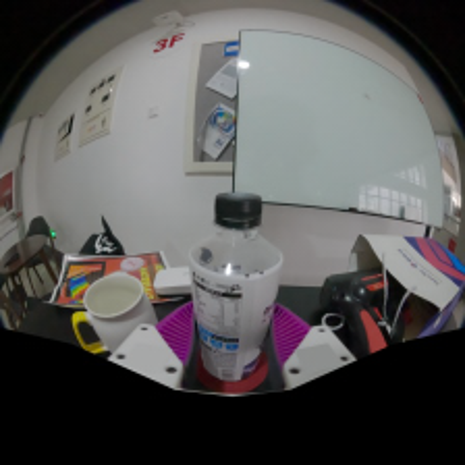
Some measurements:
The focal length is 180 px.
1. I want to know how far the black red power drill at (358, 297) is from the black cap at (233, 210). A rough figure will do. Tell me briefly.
I'd say 24 cm.
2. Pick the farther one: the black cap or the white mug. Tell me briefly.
Looks like the white mug.
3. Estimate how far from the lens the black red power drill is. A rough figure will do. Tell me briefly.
20 cm from the camera.
